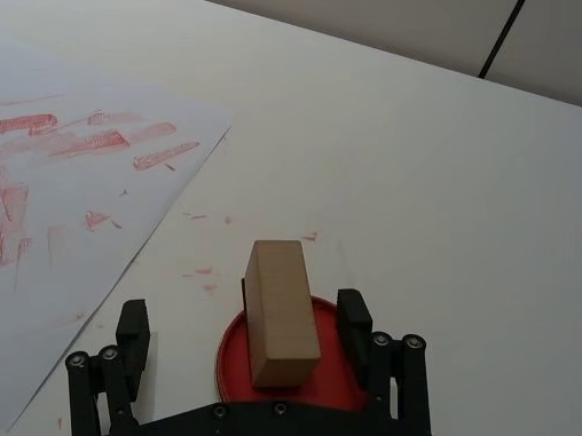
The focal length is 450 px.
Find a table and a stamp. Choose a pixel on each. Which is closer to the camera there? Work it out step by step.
Table: at (415, 147), depth ≈ 28.7 cm
Stamp: at (277, 312), depth ≈ 15.9 cm
Compare the depths: 15.9 < 28.7
Closer: stamp
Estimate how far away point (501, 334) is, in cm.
21.0
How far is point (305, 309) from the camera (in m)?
0.163
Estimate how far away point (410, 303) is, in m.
0.218
